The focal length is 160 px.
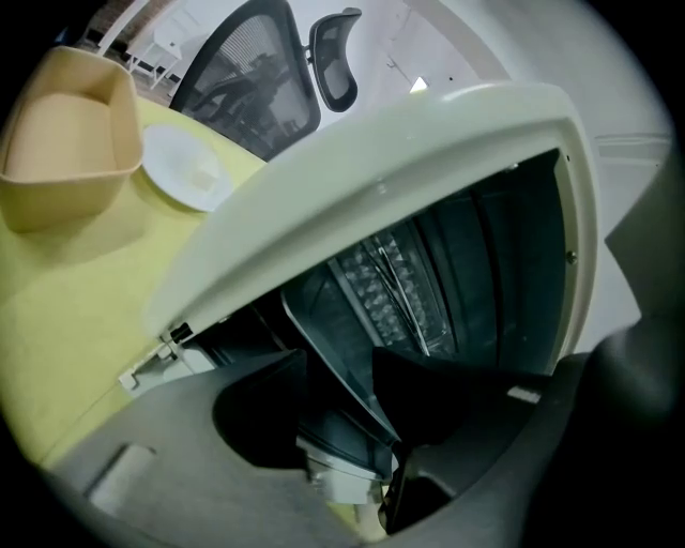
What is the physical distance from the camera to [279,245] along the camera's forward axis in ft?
0.127

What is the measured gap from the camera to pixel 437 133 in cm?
2.7

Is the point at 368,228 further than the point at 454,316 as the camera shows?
No

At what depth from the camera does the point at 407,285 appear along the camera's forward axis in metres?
0.300

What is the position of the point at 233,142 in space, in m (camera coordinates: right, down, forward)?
(-0.268, -0.325, 0.295)

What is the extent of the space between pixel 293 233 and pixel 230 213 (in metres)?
0.018

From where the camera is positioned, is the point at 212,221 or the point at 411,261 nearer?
the point at 212,221

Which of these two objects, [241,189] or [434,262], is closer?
[241,189]

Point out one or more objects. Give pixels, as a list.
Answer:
- dark baking tray (332, 321)

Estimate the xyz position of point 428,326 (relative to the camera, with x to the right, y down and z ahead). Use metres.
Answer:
(0.192, 0.119, 0.320)

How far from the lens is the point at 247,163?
0.328m

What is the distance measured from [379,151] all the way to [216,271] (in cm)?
5.1

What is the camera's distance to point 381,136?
0.029 meters

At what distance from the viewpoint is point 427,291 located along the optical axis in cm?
29.6

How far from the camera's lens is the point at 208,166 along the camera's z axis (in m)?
0.154

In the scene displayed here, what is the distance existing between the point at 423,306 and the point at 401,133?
0.337 metres

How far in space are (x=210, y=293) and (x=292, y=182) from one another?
0.141 ft

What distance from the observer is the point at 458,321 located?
0.839 feet
